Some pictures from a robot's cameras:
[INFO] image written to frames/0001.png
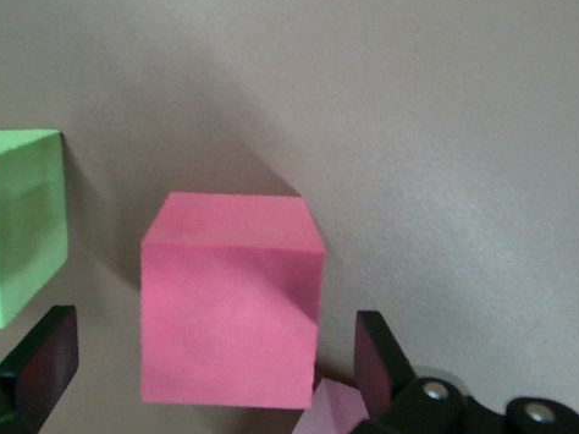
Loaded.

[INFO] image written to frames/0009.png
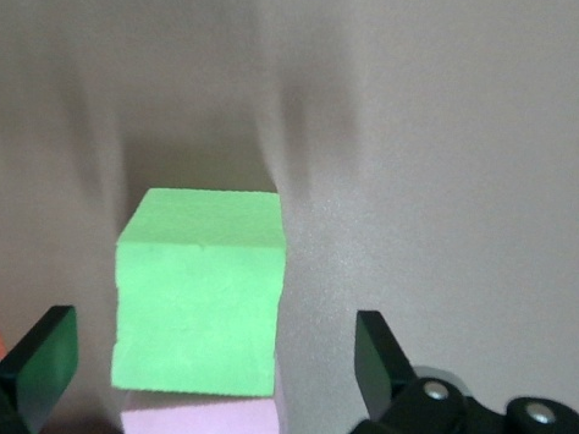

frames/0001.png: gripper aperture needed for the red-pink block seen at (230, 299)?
Looks like 2.3 in.
